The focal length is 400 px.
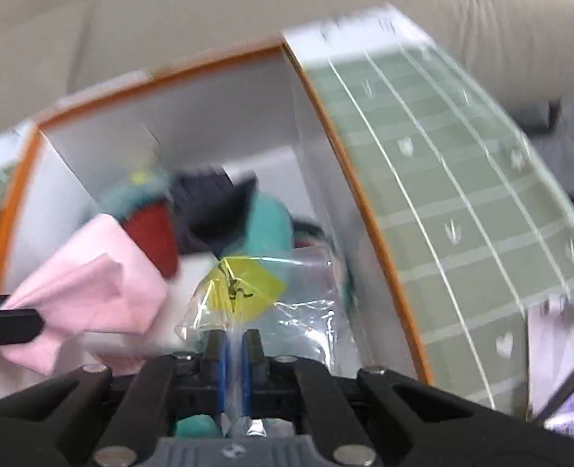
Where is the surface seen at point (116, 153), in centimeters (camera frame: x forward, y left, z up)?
(32.6, 14.5, 7.0)

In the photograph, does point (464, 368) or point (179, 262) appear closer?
point (464, 368)

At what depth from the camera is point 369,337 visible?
0.732ft

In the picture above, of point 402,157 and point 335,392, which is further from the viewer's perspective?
point 402,157

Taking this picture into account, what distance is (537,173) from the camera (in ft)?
1.050

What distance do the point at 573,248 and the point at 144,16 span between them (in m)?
0.741

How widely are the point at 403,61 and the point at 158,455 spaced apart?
0.482 meters

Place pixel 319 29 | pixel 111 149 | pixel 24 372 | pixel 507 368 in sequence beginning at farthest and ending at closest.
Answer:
pixel 319 29, pixel 111 149, pixel 507 368, pixel 24 372

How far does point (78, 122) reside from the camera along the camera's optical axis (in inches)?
11.48

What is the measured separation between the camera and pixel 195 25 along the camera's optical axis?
0.587 metres

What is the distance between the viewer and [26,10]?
903 mm

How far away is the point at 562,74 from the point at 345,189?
0.795 meters

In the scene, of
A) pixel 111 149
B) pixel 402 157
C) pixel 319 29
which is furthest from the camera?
pixel 319 29

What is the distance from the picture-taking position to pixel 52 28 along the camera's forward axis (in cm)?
77.4

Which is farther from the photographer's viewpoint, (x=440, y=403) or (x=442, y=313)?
(x=442, y=313)

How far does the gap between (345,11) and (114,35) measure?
40.6 cm

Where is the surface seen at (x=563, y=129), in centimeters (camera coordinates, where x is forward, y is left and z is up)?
(89.2, -75.8, 27.9)

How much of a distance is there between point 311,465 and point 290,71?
11.22 inches

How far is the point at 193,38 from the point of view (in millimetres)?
569

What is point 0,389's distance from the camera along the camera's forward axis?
0.168 meters

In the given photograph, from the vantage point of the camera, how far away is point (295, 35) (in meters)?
0.518

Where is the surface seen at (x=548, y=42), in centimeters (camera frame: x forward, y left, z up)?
(62.1, -53.3, 37.3)
